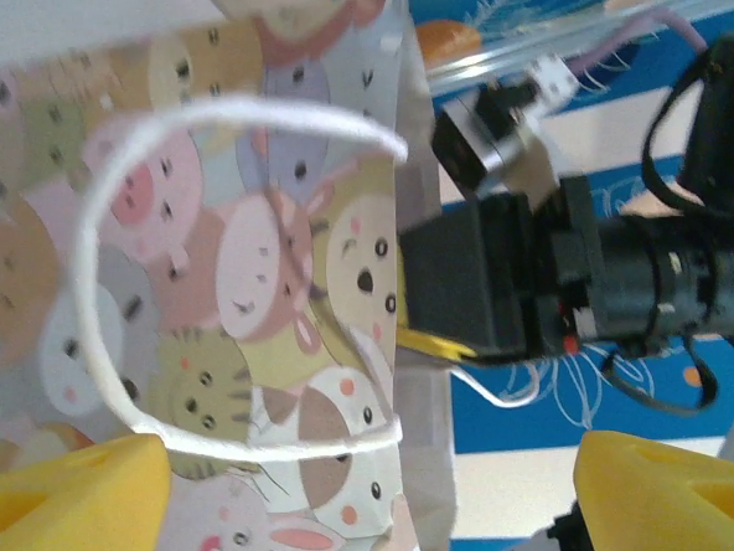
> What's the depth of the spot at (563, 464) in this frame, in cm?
about 70.1 cm
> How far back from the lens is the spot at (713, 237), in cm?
about 19.8 cm
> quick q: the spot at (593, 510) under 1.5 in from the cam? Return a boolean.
false
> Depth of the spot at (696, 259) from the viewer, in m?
about 0.196 m
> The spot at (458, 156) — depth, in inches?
about 9.3 in
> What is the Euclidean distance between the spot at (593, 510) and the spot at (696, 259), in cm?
about 15.0 cm
